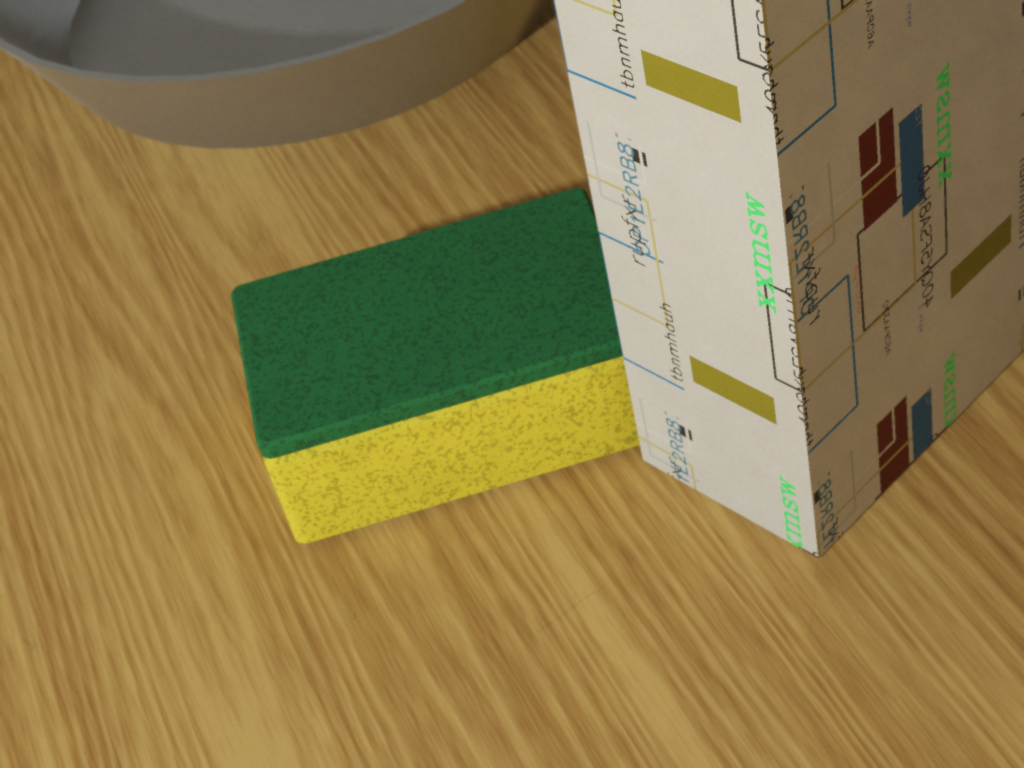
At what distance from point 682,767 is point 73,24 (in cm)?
40.8

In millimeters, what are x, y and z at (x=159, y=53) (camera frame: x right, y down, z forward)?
(-128, -120, 660)

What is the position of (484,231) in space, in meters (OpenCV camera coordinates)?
(-0.007, -0.041, 0.496)

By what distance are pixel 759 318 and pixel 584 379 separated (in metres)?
0.073

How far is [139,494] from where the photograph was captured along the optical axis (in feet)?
1.656

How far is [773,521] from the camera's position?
0.449 meters

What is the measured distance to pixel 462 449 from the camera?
467mm

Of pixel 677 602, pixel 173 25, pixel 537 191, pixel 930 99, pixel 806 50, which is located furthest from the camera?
pixel 173 25

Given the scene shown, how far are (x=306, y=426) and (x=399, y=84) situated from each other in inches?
7.01

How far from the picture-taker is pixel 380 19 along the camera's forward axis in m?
0.650

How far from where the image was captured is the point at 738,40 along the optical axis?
347 millimetres

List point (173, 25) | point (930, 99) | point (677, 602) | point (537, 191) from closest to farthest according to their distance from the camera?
point (930, 99)
point (677, 602)
point (537, 191)
point (173, 25)

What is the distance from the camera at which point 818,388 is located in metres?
0.410

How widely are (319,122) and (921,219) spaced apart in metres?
0.249

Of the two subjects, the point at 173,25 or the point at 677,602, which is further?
the point at 173,25

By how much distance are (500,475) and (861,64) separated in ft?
0.518

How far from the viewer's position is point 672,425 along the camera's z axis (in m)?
0.456

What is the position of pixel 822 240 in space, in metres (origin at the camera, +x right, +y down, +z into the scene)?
(0.066, -0.030, 0.385)

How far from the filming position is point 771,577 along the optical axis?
1.456 feet

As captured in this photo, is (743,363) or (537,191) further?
(537,191)

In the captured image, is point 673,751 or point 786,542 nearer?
point 673,751

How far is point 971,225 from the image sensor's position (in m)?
0.432

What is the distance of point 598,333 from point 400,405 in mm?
53
